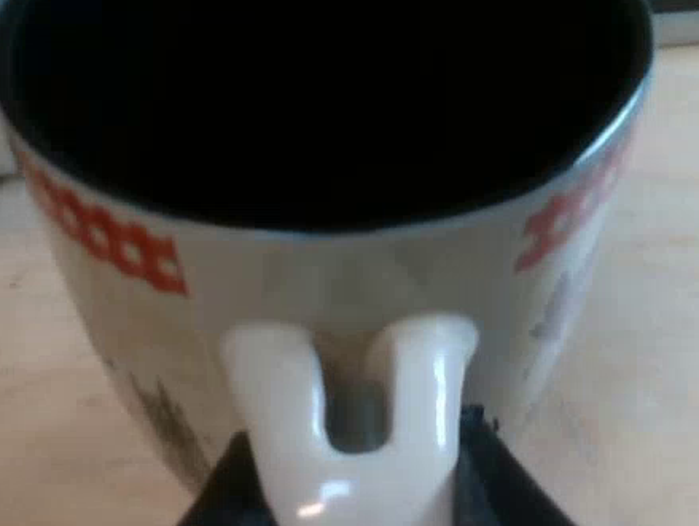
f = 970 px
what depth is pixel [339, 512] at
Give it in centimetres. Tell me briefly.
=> About 9.3 centimeters from the camera.
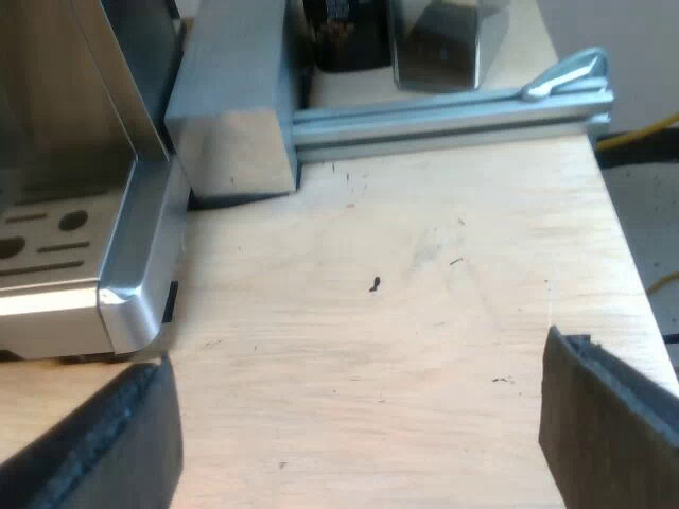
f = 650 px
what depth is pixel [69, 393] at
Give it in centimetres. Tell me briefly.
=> About 39.8 centimeters from the camera.
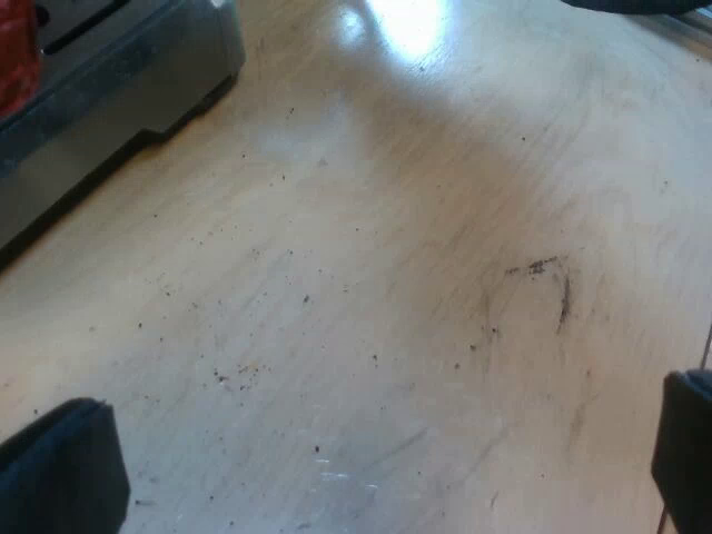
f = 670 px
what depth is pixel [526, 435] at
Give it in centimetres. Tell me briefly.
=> About 27.8 centimeters from the camera.
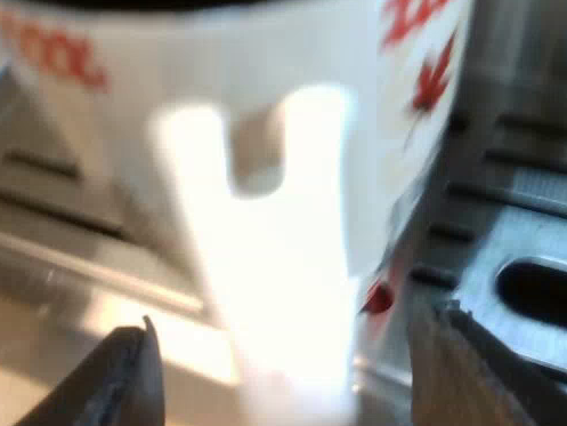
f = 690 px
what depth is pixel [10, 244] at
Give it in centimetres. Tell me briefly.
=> About 19.9 centimeters from the camera.
